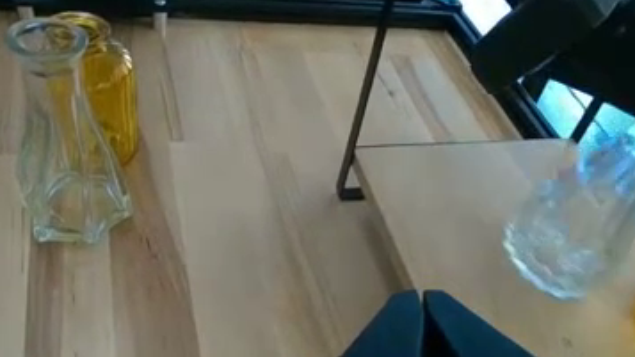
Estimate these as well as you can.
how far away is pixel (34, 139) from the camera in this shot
349 mm
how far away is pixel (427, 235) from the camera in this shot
361 mm
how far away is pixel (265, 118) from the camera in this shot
488 mm
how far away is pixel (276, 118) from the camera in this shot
491 mm
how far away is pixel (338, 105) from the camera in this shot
519 mm
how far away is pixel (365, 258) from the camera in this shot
397 mm
